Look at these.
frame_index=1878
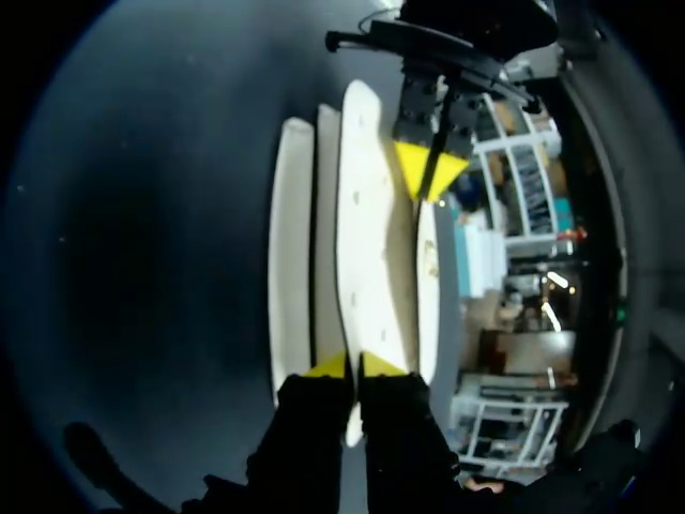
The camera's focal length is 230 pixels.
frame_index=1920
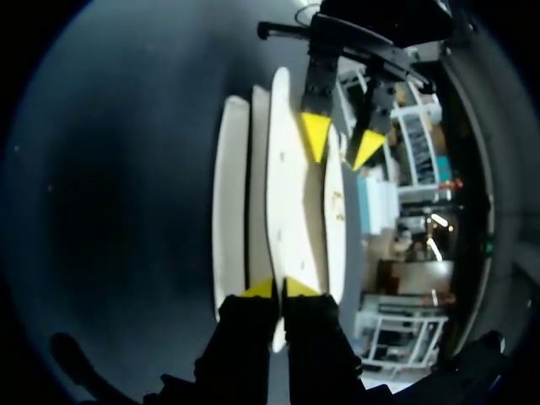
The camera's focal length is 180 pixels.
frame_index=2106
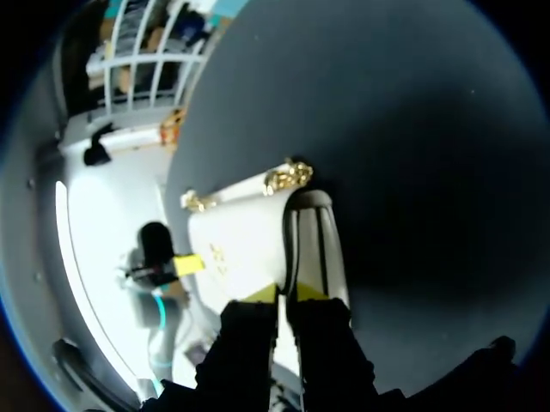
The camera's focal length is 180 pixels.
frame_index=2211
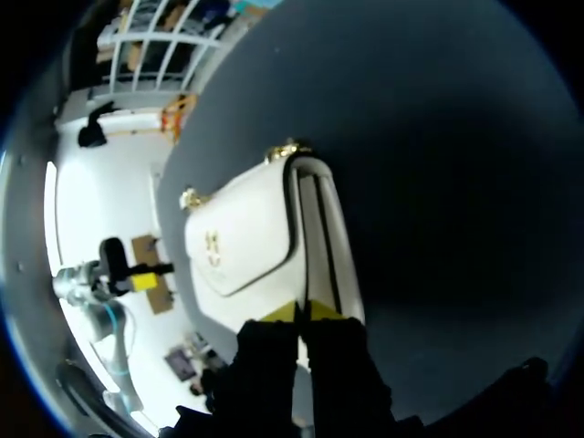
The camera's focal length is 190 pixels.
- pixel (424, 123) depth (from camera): 8.2 centimeters.
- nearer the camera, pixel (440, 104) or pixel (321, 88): Pixel (440, 104).
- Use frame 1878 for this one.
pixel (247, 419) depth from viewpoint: 10.3 centimeters.
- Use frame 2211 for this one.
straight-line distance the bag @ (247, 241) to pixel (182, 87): 377.6 centimeters.
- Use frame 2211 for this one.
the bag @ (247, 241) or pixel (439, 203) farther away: The bag @ (247, 241).
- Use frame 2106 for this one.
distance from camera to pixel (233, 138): 19.1 centimeters.
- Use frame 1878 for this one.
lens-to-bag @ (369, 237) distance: 12.3 centimeters.
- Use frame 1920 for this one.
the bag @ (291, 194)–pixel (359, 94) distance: 385.0 centimeters.
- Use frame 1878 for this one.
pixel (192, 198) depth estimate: 9.3 centimeters.
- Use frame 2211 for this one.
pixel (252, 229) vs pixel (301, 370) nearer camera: Pixel (252, 229).
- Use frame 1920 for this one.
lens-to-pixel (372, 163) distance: 255.4 centimeters.
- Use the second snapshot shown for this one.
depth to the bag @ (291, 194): 12.3 centimeters.
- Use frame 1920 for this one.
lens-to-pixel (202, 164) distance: 12.4 centimeters.
